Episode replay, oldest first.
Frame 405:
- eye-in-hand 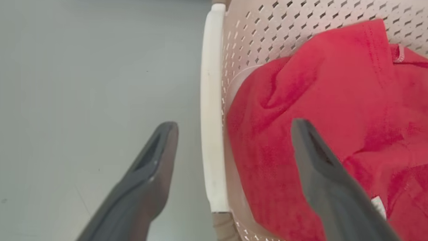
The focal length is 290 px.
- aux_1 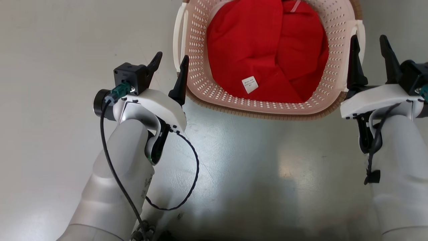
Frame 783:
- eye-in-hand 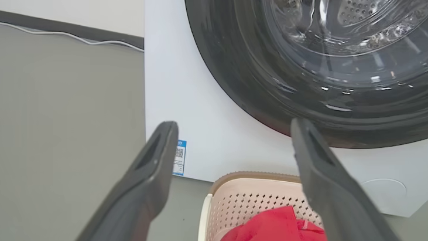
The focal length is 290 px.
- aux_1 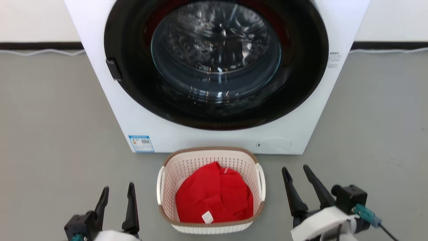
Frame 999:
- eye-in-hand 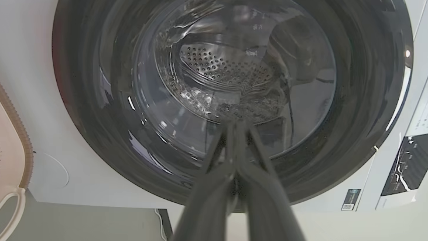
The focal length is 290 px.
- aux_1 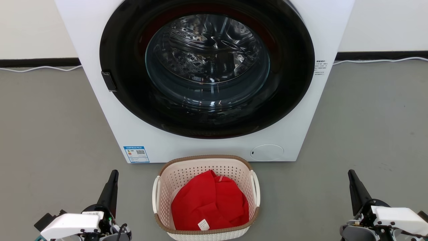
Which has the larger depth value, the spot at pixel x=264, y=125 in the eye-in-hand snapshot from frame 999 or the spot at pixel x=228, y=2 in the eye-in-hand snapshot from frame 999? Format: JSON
{"answer": "spot at pixel x=264, y=125 in the eye-in-hand snapshot from frame 999"}

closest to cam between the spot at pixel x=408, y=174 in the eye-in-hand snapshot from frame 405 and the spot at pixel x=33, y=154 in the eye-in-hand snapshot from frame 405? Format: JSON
{"answer": "spot at pixel x=408, y=174 in the eye-in-hand snapshot from frame 405"}

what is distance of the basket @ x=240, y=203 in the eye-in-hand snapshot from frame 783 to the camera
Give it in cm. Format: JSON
{"answer_cm": 58.5}

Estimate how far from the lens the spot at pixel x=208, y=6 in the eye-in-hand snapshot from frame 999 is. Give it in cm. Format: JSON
{"answer_cm": 42.9}

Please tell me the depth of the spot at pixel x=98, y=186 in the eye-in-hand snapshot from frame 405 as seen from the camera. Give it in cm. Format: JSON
{"answer_cm": 31.1}

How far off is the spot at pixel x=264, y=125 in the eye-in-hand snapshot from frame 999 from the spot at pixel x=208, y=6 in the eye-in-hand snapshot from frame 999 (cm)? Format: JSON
{"answer_cm": 23.4}

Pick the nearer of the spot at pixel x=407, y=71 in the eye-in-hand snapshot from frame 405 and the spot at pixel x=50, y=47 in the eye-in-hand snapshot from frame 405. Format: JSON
{"answer": "spot at pixel x=407, y=71 in the eye-in-hand snapshot from frame 405"}

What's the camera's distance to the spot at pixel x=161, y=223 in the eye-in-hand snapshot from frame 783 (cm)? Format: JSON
{"answer_cm": 61.6}

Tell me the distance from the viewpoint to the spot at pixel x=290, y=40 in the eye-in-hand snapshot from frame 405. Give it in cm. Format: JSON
{"answer_cm": 28.5}

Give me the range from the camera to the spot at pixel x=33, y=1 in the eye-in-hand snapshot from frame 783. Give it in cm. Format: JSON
{"answer_cm": 129.6}

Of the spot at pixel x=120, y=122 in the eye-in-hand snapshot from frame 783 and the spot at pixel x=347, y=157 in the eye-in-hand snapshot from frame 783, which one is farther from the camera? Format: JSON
{"answer": "spot at pixel x=120, y=122 in the eye-in-hand snapshot from frame 783"}

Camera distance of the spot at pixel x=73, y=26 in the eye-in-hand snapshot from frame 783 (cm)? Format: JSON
{"answer_cm": 130.5}

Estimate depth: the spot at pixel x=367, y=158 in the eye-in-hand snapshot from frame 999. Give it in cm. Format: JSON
{"answer_cm": 47.0}

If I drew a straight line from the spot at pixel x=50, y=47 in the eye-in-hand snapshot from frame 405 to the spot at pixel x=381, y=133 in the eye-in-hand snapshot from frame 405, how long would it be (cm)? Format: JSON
{"answer_cm": 36.3}

